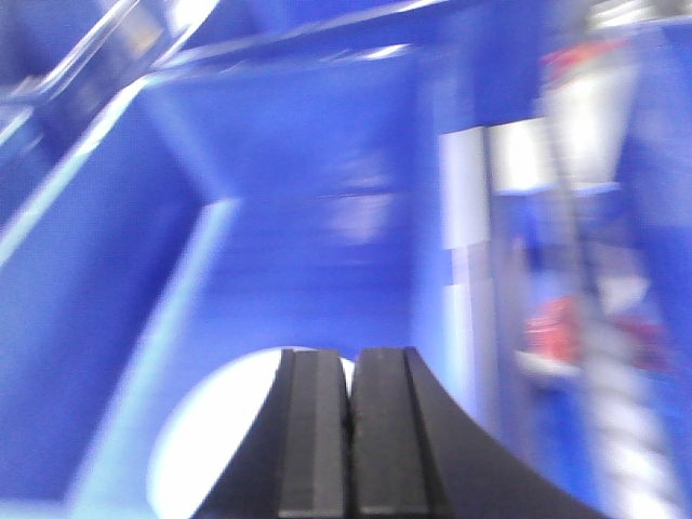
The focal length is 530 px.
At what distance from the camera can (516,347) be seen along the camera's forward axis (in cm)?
45.4

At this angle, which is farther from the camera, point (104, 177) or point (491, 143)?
point (491, 143)

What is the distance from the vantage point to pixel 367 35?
0.625 m

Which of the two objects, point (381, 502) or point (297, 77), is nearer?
point (381, 502)

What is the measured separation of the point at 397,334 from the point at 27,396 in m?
0.307

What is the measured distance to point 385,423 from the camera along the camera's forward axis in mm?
88

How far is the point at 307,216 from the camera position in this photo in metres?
0.644

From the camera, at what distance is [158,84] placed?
575mm

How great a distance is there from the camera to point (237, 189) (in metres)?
0.653

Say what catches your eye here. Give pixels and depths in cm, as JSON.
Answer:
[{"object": "pale white round plate", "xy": [211, 433], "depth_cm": 43.4}]

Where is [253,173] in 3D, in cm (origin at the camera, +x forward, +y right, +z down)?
(63.2, -10.8, -8.1)

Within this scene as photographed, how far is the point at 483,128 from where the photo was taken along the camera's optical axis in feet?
2.203

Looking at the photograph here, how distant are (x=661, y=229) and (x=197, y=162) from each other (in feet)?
1.564

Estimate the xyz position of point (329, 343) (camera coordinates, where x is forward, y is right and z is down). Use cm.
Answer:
(50.4, -1.5, 9.6)

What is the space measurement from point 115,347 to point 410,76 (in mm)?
390

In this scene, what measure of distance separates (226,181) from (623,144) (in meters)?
0.426

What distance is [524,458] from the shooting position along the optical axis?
363 mm

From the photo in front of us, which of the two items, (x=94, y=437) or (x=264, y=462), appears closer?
(x=264, y=462)
